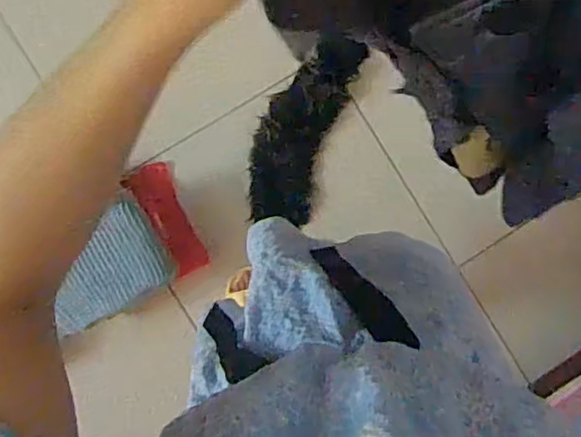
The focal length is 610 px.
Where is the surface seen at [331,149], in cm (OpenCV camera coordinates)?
(9.8, -16.3, 143.5)

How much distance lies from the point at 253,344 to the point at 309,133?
0.94 m

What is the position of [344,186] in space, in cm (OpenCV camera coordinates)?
(12.8, -7.7, 145.0)

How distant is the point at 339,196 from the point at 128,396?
649 millimetres

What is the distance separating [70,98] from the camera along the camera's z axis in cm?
28.6

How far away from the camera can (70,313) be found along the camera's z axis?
1.19 metres

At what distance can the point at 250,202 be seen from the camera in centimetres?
142.1

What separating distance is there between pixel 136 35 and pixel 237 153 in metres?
1.14

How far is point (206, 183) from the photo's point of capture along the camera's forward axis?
4.620 ft

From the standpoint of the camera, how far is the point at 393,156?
1.44m

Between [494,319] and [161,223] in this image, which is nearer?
[161,223]

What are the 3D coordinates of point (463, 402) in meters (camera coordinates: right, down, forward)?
(0.093, 0.099, 0.326)

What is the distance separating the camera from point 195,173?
140.5cm

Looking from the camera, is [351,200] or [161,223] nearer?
[161,223]

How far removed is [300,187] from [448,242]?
381mm

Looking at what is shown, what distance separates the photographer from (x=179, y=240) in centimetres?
131.2

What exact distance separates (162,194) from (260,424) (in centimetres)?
102.5

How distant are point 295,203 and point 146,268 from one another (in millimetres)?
377

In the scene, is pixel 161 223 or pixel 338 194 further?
pixel 338 194

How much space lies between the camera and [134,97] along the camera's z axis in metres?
0.31

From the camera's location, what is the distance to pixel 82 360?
1.22 meters
